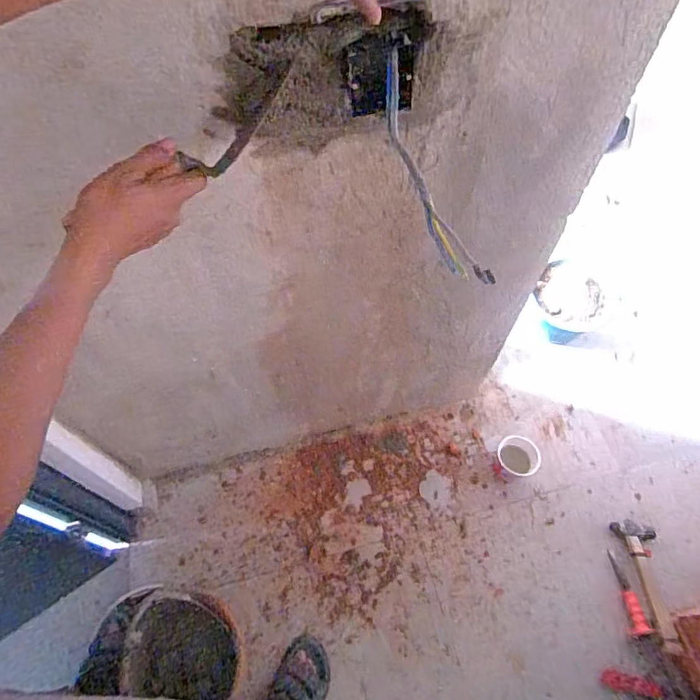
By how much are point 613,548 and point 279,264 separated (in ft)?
3.62

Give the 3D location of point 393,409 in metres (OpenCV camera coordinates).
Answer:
(0.113, 0.154, 1.294)

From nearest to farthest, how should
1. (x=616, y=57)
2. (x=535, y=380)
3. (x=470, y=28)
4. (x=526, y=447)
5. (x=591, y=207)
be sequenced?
(x=470, y=28)
(x=616, y=57)
(x=526, y=447)
(x=535, y=380)
(x=591, y=207)

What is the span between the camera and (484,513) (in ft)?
4.25

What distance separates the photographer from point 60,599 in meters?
1.20

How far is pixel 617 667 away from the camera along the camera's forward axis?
1097 mm

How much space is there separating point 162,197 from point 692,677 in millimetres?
1322

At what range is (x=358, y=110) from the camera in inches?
21.74

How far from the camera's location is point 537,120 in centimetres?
61.8

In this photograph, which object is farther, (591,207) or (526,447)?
(591,207)

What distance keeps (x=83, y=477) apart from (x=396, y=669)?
31.67 inches

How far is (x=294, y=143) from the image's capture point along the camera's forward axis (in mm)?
567

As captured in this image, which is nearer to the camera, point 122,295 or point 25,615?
point 122,295

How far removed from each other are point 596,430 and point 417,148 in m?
1.10

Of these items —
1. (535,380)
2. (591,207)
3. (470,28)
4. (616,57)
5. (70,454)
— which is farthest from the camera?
(591,207)

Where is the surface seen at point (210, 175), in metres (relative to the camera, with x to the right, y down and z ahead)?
(-0.139, -0.173, 0.493)

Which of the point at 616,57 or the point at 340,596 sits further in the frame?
the point at 340,596

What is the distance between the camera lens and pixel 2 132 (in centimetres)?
46.9

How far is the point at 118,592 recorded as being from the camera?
1211 mm

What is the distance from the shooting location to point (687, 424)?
63.95 inches

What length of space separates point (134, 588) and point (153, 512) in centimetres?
17.8

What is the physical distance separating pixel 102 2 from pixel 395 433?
1.18 m

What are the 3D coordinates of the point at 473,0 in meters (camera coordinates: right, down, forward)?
(0.120, -0.340, 0.484)
